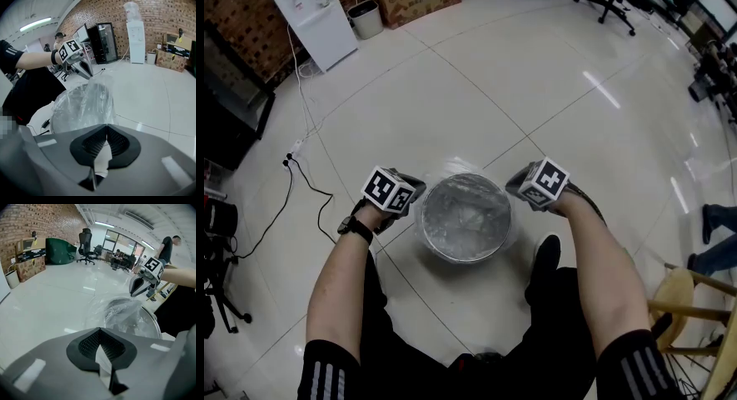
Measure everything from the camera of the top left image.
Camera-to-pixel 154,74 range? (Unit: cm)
56.2 cm.

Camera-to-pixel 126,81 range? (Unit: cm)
66.1 cm.

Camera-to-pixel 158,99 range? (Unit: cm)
35.1 cm.

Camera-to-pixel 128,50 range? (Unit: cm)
113.7 cm.

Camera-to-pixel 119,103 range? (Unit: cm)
48.8 cm.

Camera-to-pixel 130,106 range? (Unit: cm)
42.8 cm.

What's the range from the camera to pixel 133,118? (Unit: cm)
35.6 cm.

